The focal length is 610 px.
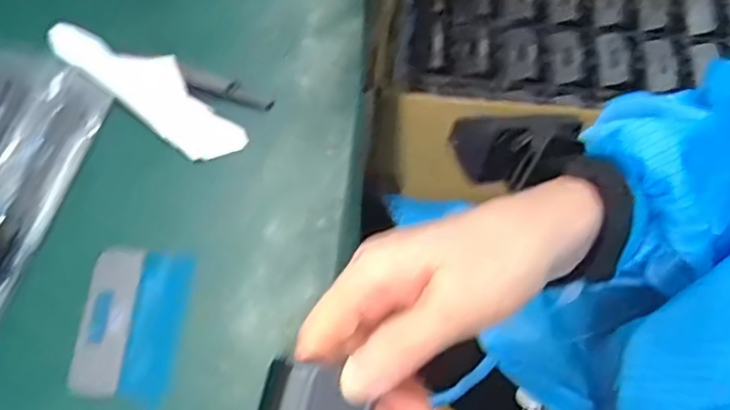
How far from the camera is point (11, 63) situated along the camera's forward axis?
343 millimetres

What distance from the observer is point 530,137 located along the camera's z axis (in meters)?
0.30

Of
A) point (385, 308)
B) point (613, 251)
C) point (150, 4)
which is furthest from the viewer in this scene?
point (150, 4)

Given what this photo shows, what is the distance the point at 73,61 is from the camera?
34.8 centimetres

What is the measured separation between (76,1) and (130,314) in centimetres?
27.8

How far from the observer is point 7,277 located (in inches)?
12.18

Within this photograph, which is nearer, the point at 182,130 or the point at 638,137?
the point at 638,137

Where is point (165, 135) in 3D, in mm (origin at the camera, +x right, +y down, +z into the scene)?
(-113, -39, 342)

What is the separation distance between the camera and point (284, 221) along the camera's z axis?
0.33 metres

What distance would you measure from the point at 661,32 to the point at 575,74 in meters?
0.13

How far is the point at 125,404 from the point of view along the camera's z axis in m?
0.30

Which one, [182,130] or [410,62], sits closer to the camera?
[182,130]

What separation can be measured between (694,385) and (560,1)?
0.66 m

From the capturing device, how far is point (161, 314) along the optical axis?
0.31 m

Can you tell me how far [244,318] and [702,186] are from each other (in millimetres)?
225

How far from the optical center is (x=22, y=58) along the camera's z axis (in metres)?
0.35

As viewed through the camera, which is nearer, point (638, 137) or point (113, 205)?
point (638, 137)

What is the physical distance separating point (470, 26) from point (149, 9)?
447 mm

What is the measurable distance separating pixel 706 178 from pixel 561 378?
188 millimetres

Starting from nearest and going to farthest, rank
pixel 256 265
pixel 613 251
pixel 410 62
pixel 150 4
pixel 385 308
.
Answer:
pixel 385 308 → pixel 613 251 → pixel 256 265 → pixel 150 4 → pixel 410 62

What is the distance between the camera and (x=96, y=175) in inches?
13.17

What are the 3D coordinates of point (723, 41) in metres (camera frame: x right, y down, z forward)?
(0.456, -0.209, 0.786)

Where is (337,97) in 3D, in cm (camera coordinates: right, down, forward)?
(-1.7, -6.4, 36.4)
